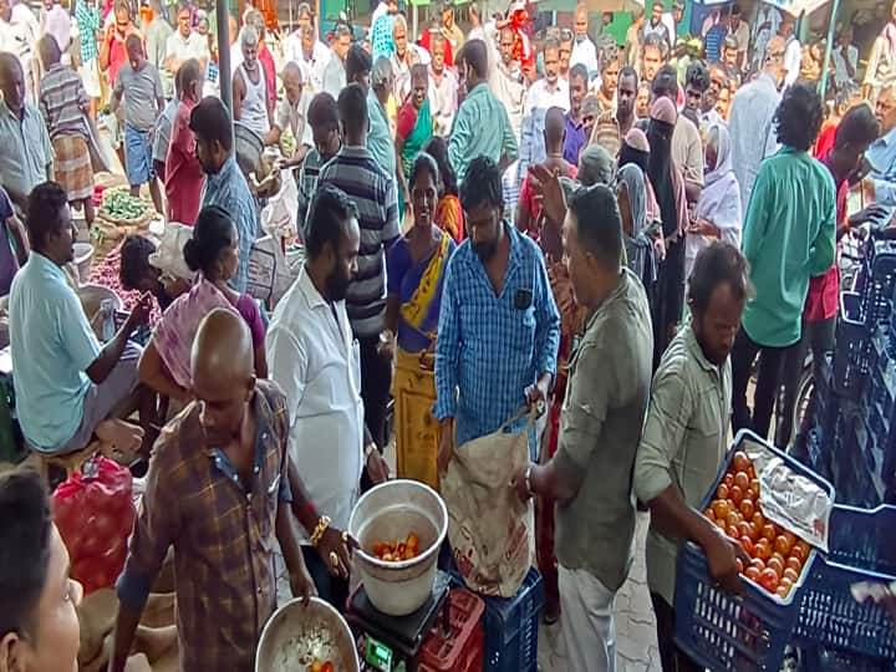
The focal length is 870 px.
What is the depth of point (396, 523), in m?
2.434
